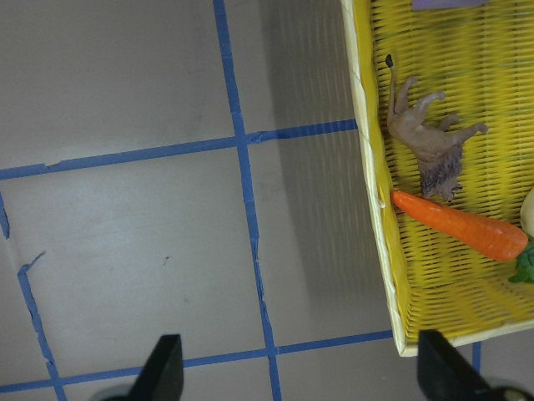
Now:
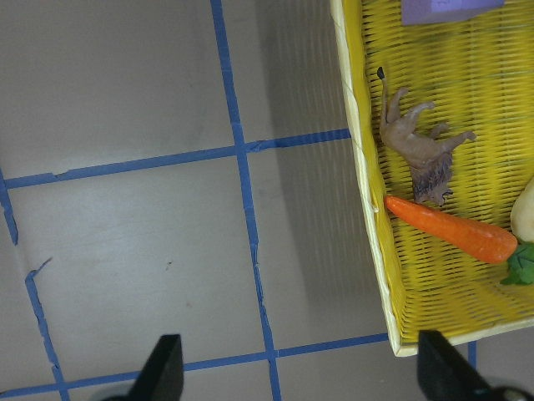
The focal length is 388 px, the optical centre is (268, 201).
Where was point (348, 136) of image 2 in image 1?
[354, 127]
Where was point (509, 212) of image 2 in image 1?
[519, 208]
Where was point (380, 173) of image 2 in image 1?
[387, 166]
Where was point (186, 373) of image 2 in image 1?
[186, 369]
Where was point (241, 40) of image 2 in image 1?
[242, 25]
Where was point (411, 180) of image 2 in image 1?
[419, 174]
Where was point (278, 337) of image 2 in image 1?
[278, 333]
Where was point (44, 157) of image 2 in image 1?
[36, 147]
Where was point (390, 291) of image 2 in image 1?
[395, 289]
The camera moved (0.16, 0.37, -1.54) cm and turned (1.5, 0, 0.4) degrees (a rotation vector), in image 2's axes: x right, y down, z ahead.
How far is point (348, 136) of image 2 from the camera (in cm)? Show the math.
Match in image 1: (354, 127)
Lens distortion: small
With the camera's turn undone = (354, 127) rotated by (-1.5, 0, -0.4) degrees = (353, 137)
Disparity in x = 353 - 348 = 5 px, too small to triangulate
Depth ≈ 39.1 cm
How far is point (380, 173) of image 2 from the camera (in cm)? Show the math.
Match in image 1: (387, 166)
Lens distortion: small
With the camera's turn undone = (387, 166) rotated by (-1.5, 0, -0.4) degrees = (387, 175)
Disparity in x = 387 - 380 = 7 px, too small to triangulate
Depth ≈ 38.7 cm
